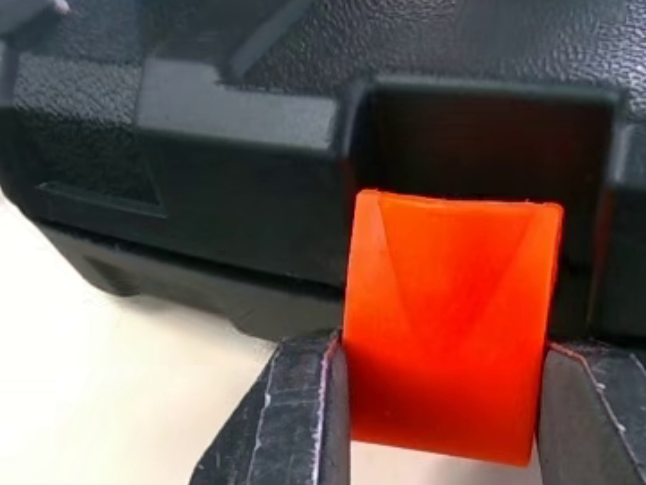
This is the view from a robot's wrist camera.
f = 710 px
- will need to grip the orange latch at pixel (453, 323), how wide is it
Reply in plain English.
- 3.0 cm wide.
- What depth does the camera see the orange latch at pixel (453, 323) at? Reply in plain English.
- 10.1 cm from the camera.
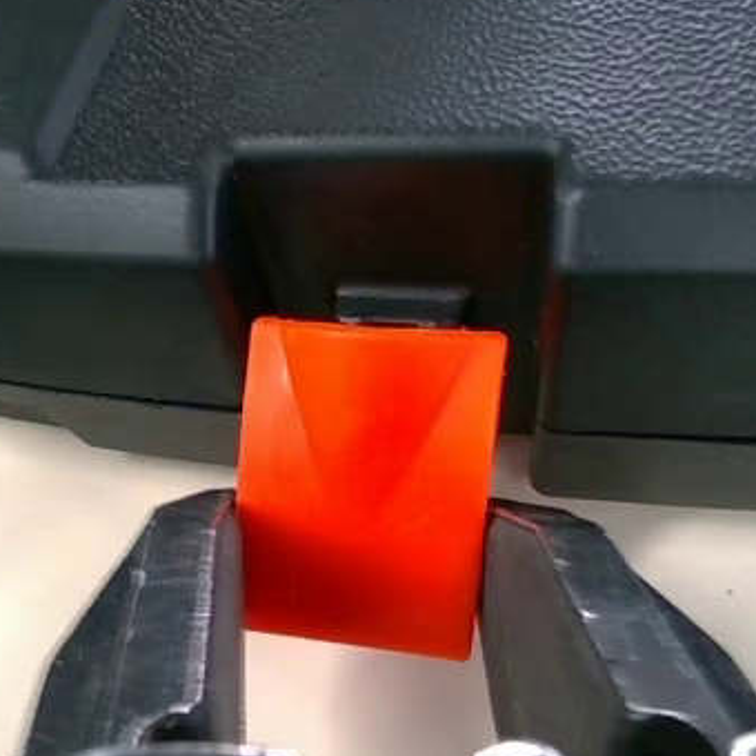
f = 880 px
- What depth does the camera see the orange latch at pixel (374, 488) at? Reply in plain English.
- 10.2 cm from the camera.
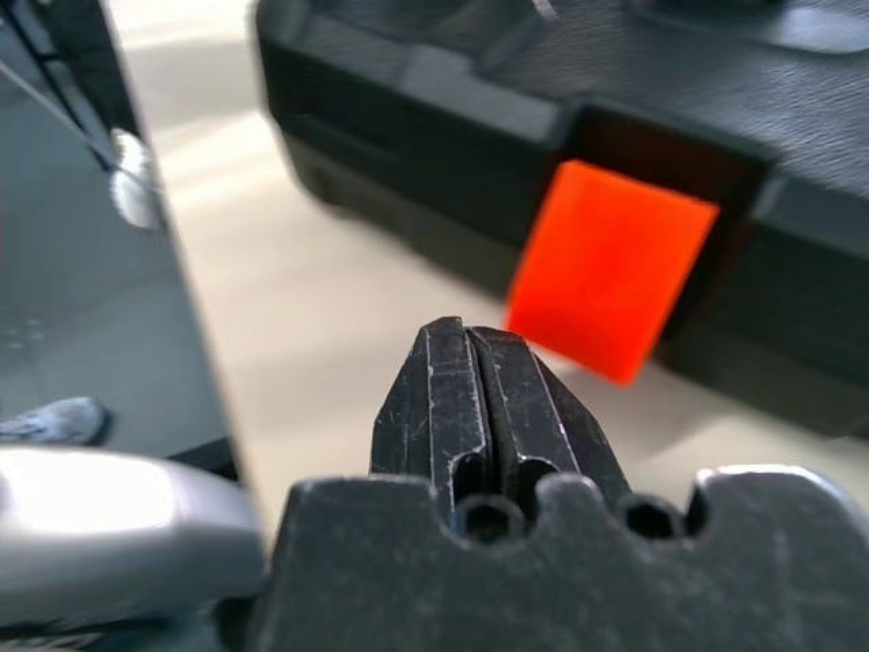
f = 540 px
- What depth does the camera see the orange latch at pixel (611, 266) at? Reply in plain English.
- 10.6 cm from the camera.
